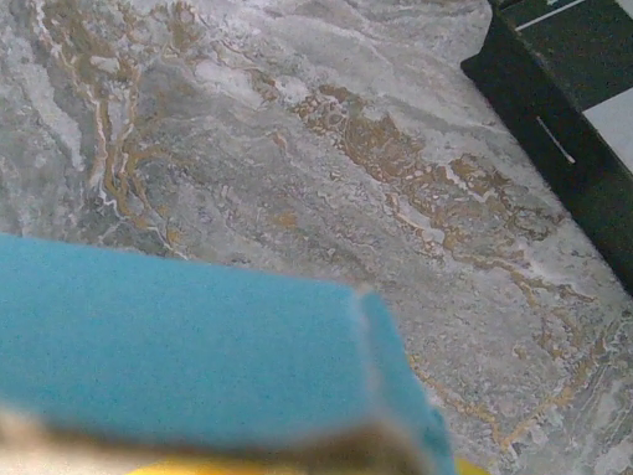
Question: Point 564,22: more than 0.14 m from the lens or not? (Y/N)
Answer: Y.

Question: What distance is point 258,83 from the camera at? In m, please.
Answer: 0.228 m.

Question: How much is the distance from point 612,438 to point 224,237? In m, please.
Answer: 0.163 m.

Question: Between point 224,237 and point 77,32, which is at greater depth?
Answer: Point 77,32.

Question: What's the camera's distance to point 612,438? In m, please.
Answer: 0.174 m.

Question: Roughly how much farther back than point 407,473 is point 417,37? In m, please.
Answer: 0.166 m.

